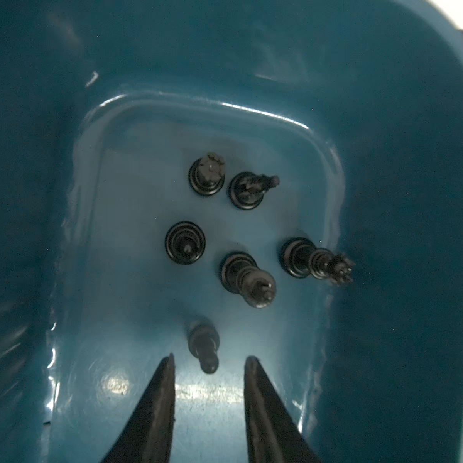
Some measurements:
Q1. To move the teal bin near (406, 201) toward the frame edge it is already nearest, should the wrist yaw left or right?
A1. Left.

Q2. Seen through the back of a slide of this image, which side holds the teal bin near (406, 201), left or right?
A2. Left.

